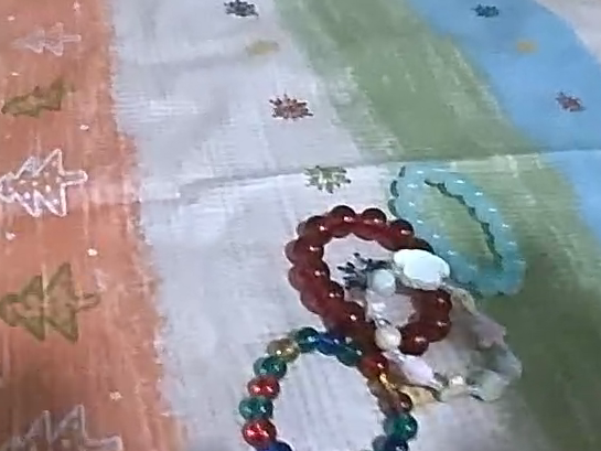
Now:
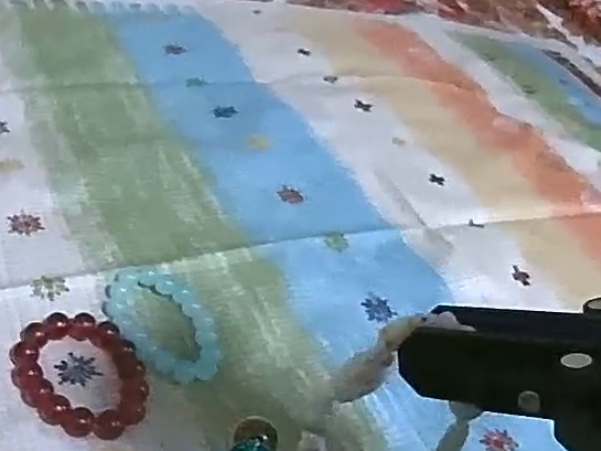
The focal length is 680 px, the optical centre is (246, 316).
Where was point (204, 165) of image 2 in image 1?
[475, 63]
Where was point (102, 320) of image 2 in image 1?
[392, 218]
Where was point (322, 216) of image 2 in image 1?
out of view
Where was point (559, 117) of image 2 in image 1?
out of view
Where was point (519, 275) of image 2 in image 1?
out of view
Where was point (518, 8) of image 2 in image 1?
out of view
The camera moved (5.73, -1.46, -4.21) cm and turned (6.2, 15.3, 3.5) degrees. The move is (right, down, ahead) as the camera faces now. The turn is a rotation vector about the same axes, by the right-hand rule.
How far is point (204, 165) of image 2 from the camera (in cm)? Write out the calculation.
Same point in image 1: (475, 63)
Lens distortion: too large to triangulate
Depth ≈ 48.3 cm
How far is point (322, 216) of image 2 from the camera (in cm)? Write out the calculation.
Same point in image 1: out of view, so can't triangulate
Depth ≈ 47.0 cm
